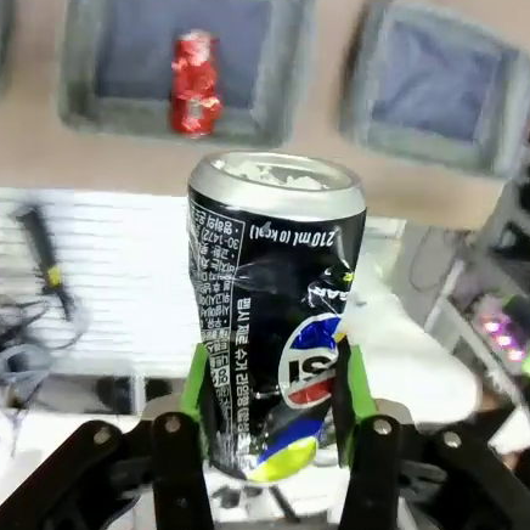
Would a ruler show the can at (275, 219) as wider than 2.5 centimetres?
Yes.
